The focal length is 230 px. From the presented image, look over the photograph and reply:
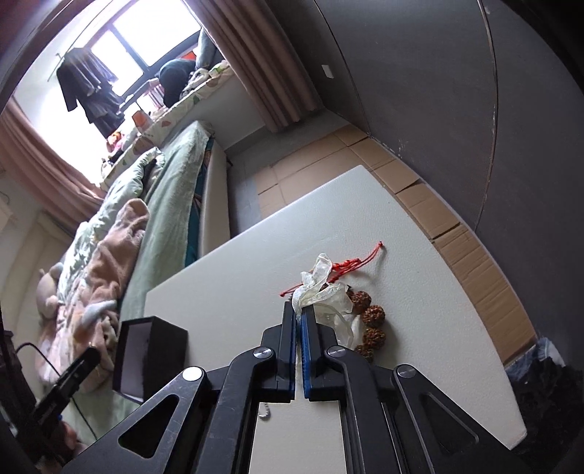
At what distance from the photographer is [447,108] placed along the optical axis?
0.39 meters

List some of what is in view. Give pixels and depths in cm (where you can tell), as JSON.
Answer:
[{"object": "brown seed-bead bracelet", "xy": [371, 321]}, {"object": "white table", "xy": [237, 292], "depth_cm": 26.4}, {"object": "red knotted cord", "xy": [350, 264]}]

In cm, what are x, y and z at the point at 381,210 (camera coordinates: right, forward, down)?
(9.2, 22.8, -4.3)

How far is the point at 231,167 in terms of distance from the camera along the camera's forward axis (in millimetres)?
1530

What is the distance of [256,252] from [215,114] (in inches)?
59.80

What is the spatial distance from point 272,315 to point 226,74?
1605 mm

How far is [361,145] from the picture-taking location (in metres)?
1.02

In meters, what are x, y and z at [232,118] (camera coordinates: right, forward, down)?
(-0.457, 1.389, -0.968)

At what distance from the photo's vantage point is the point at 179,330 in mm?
253

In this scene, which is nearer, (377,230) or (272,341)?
(272,341)

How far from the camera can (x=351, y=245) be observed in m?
0.23

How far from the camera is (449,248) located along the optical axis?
57.1 cm

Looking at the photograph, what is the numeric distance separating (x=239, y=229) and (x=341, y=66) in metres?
0.94

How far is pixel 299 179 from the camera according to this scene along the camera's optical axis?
1.08m

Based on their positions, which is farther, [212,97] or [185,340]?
[212,97]

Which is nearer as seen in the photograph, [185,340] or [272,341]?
[272,341]

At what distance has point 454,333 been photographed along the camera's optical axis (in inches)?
5.29

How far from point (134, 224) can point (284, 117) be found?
125.0 centimetres
